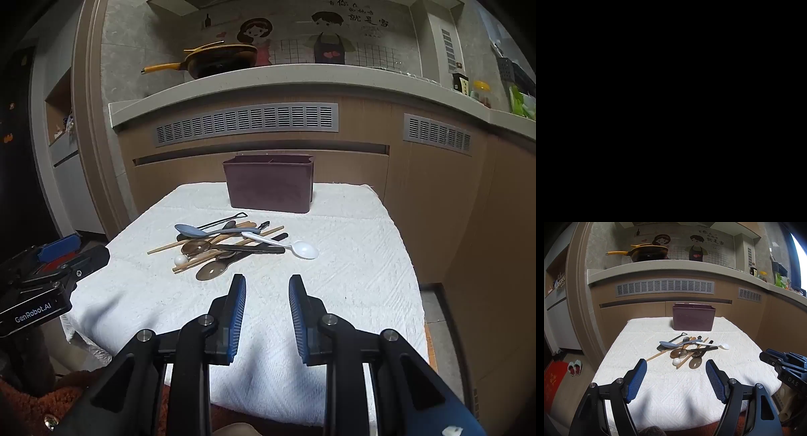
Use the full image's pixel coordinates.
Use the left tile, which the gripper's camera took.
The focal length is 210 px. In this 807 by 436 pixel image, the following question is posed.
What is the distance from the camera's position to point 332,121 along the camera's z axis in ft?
1.556

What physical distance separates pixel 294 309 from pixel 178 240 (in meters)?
0.325

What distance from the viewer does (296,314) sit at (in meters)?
0.090

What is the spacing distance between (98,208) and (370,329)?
0.962 meters

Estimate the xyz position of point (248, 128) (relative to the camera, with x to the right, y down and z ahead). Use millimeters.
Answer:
(-52, -277, 531)

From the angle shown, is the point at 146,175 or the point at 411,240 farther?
the point at 146,175

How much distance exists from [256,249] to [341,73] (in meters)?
0.465

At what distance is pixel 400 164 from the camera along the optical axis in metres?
0.484

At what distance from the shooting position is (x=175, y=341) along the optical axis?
2.73 inches

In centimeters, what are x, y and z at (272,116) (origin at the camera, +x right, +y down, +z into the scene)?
(1.5, -30.1, 50.0)

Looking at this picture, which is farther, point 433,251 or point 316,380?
point 433,251

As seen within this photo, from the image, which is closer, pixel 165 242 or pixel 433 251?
pixel 165 242

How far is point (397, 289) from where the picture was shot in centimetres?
22.0

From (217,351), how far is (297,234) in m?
0.302

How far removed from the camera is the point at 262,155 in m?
0.457

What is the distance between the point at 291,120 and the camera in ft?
1.631

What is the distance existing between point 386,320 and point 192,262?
277mm

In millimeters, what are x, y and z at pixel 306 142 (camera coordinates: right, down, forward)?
(109, -234, 525)

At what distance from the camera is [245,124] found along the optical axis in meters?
0.525

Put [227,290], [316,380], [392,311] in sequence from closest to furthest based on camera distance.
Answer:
[316,380] < [392,311] < [227,290]

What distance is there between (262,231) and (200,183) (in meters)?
0.382

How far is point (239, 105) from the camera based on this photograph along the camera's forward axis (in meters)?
0.499

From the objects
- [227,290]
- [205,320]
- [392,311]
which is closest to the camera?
[205,320]
